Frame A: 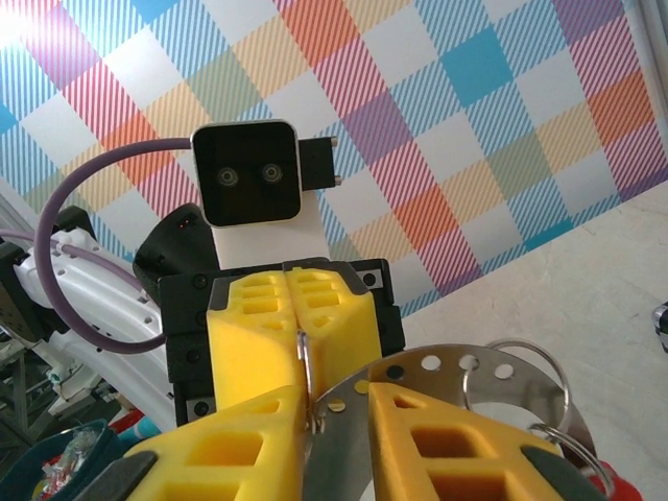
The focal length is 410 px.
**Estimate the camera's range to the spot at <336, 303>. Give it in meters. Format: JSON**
{"result_m": 0.125}

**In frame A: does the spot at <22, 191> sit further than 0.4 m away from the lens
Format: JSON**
{"result": true}

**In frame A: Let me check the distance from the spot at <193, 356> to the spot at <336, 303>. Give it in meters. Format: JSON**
{"result_m": 0.076}

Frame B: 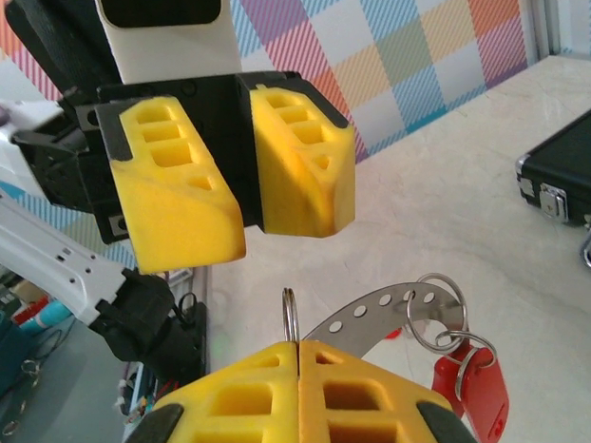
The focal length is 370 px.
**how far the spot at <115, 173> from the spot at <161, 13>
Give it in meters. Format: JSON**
{"result_m": 0.081}

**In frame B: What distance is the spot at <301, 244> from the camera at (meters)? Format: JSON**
{"result_m": 0.585}

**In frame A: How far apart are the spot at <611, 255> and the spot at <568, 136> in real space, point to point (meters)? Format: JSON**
{"result_m": 0.220}

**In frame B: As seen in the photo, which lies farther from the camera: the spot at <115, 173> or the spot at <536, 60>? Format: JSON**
{"result": "spot at <536, 60>"}

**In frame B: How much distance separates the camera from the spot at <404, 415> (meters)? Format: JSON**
{"result_m": 0.060}

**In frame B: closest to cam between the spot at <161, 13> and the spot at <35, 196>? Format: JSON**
{"result": "spot at <161, 13>"}

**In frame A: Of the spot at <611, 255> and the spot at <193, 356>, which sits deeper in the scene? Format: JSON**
{"result": "spot at <611, 255>"}

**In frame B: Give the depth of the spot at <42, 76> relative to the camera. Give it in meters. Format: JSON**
{"result_m": 0.581}

